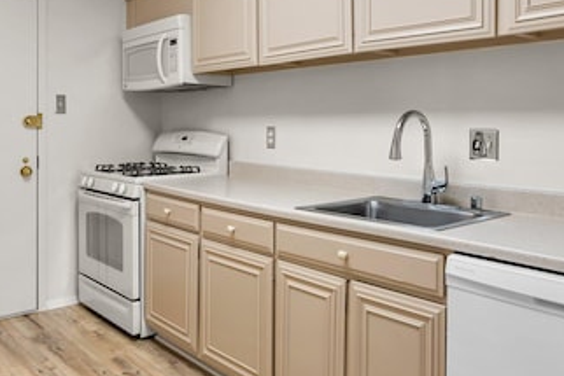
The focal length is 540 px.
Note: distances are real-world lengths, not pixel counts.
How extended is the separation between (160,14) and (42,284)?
190 cm

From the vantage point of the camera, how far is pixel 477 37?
1.83 m

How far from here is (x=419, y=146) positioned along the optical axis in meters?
2.37

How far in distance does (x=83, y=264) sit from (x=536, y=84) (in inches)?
114

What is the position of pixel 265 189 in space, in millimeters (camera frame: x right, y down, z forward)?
(-88, -1, 2715)

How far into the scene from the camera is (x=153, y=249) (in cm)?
295

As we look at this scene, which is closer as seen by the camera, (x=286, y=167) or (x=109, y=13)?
(x=286, y=167)

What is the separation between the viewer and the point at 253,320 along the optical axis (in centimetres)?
234

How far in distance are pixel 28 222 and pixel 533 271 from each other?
3.01 m

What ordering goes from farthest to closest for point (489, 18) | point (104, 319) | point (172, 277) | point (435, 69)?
point (104, 319) → point (172, 277) → point (435, 69) → point (489, 18)

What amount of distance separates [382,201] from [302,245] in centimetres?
52

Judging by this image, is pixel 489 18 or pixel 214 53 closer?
pixel 489 18

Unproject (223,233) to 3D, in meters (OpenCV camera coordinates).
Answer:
(-0.27, 0.20, 2.45)

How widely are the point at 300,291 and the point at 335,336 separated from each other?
215 millimetres

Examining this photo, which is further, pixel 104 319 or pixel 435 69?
pixel 104 319

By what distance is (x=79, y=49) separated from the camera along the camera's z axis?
3.51 metres

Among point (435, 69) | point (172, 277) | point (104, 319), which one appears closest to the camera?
point (435, 69)

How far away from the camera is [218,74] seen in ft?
10.5

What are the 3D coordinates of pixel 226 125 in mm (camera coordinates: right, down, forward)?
(-359, -415, 3415)

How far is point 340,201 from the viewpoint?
2.34 metres

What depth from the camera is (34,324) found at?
3.31m

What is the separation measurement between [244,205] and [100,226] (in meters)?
1.43

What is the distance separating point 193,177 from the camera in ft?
10.5
